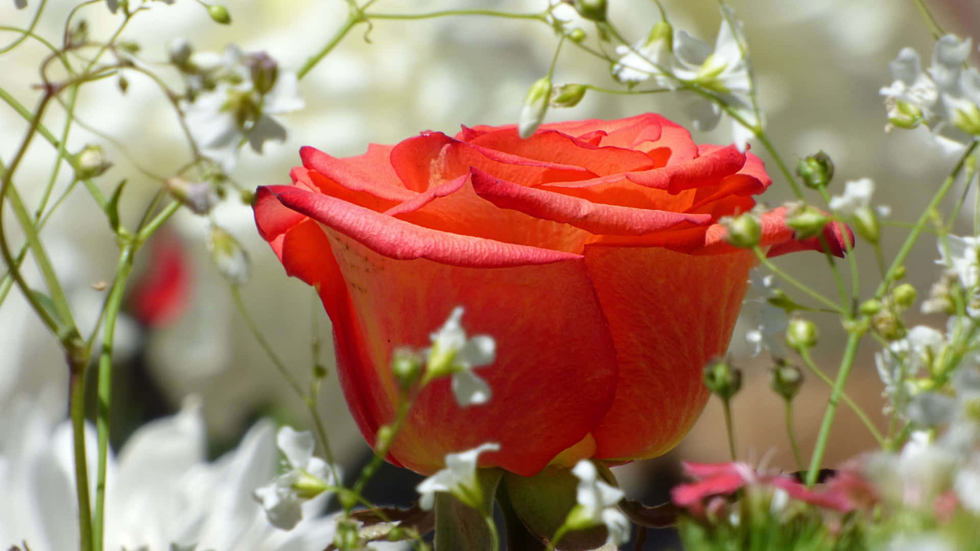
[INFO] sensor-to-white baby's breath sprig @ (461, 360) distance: 14.0 centimeters
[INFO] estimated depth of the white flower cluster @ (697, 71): 15.4 centimeters
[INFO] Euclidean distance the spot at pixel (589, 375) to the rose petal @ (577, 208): 2.3 centimeters
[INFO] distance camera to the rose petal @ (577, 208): 15.1 centimeters
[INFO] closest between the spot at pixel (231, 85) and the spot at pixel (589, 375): The spot at pixel (231, 85)
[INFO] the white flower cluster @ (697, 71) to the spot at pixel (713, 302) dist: 3.2 centimeters
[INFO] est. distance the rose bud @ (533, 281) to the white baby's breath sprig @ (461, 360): 2.1 centimeters
